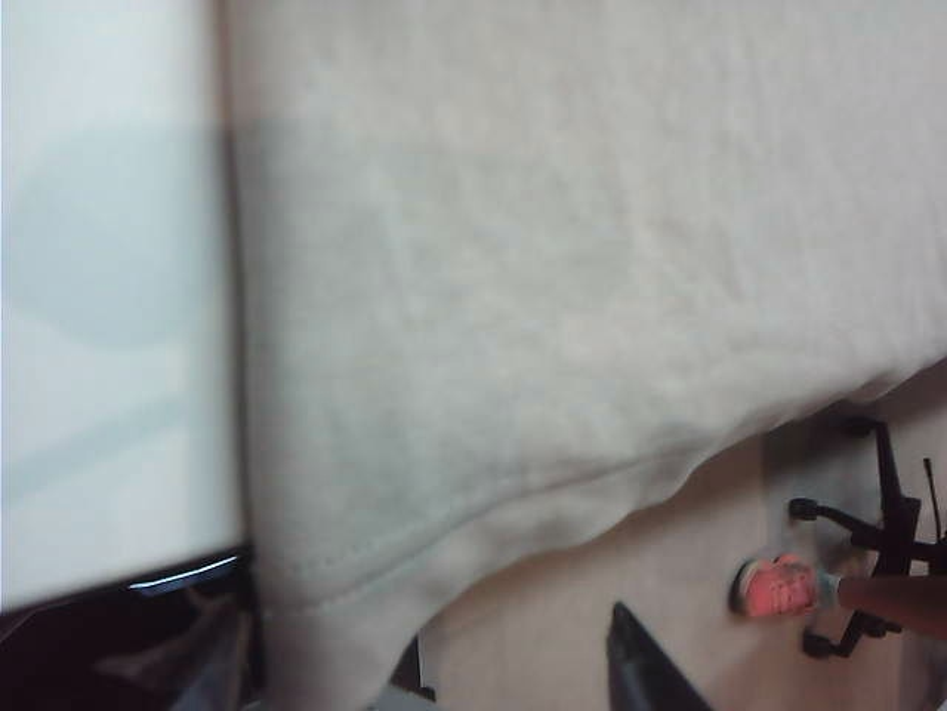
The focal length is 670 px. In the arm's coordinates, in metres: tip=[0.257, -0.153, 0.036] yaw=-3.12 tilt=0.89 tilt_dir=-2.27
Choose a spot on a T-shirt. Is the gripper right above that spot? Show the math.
T-shirt: at (333, 624)
Going straight down, the gripper lands at: (416, 624)
Gap right in the picture ≈ -0.014 m
Gap up in the picture ≈ 0.002 m
Picture right, in the arm's axes = (cos(yaw), sin(yaw)) = (cos(-3.12), sin(-3.12)) = (-1.000, -0.022)
Picture up, in the arm's axes = (-sin(yaw), cos(yaw)) = (0.022, -1.000)
Move = gap right × picture right + gap up × picture up = -0.014 × (-1.000, -0.022) + 0.002 × (0.022, -1.000) = (0.014, -0.002) m
Goal = tip + move = (0.257, -0.153) + (0.014, -0.002) = (0.271, -0.155) m
Distance to move = √(0.014² + (-0.002)²) = 0.014 m
Lined up (within 0.02 m)? 0.014 < 0.02, so yes
